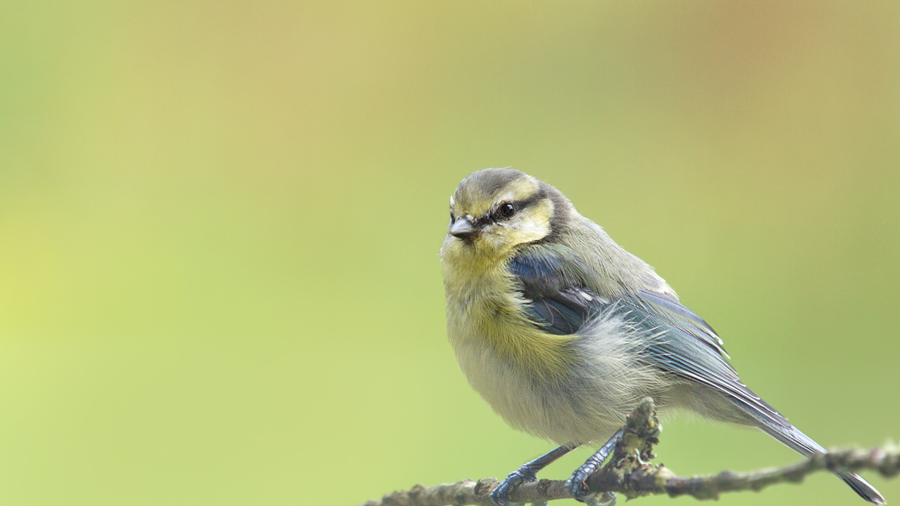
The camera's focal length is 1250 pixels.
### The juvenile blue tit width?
~2.4 inches

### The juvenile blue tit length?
~4.3 inches

